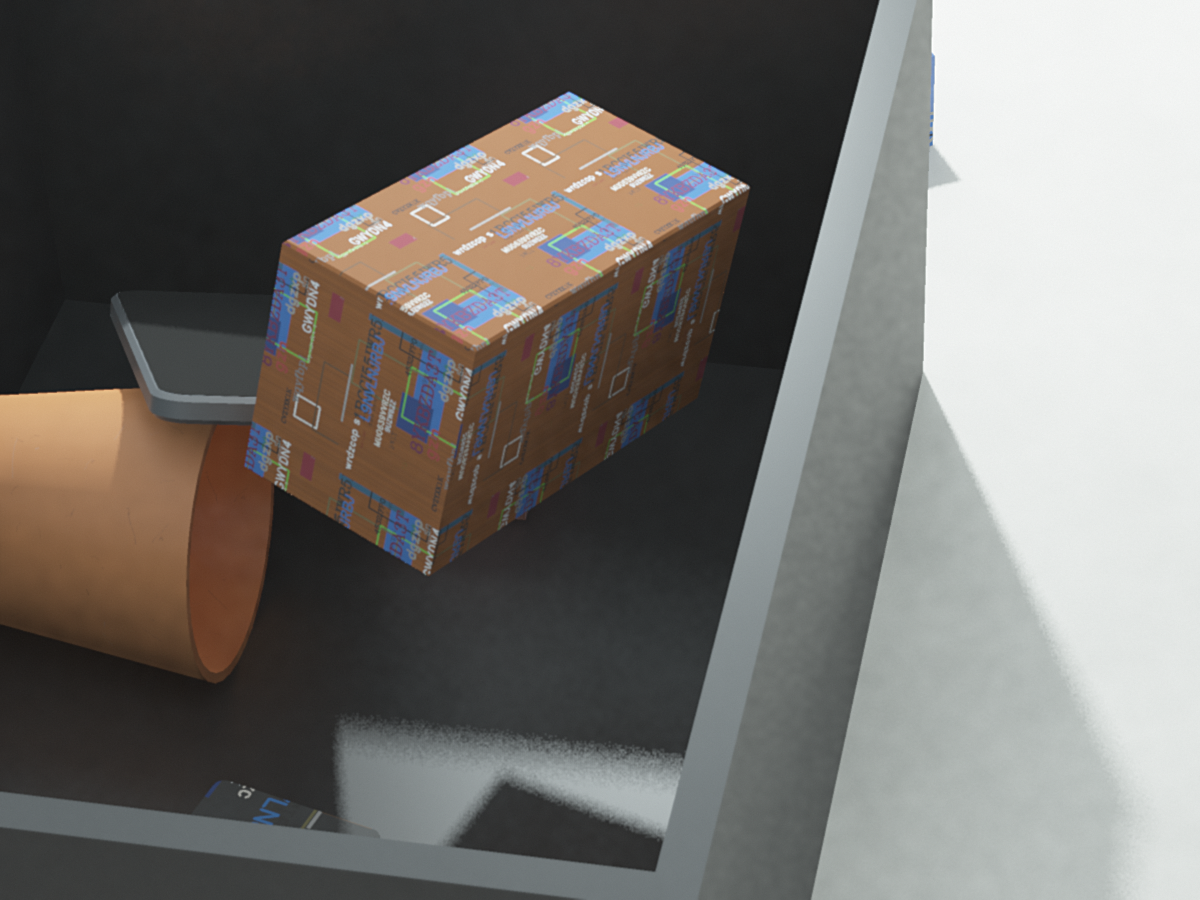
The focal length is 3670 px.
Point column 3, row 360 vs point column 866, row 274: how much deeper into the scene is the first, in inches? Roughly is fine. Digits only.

7

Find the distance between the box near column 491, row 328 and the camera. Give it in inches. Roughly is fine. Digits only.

37

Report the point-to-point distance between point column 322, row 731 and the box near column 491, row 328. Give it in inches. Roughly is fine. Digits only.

8

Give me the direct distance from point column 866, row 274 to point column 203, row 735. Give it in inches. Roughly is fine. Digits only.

10

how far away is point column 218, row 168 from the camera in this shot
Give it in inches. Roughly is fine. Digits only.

47

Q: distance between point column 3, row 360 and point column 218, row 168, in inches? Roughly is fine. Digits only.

4

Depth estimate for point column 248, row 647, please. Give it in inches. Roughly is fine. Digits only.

43

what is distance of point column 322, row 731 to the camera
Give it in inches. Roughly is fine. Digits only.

42

